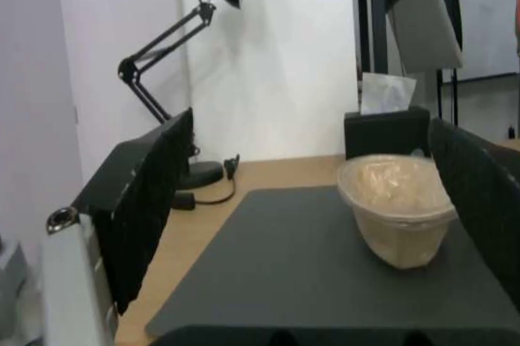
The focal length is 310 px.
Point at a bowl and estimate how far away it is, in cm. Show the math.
Location: (396, 195)
Endpoints: (375, 155), (429, 262)
Size in the image = sqrt((429 - 375)^2 + (262 - 155)^2) = 120 px
True size: about 16.6 cm
Distance from the camera = focal length * true size / size in the image = 310 * 16.6 / 120 = 42.9 cm
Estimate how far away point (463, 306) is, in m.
0.292
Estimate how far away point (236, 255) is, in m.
0.431
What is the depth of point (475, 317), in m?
0.278
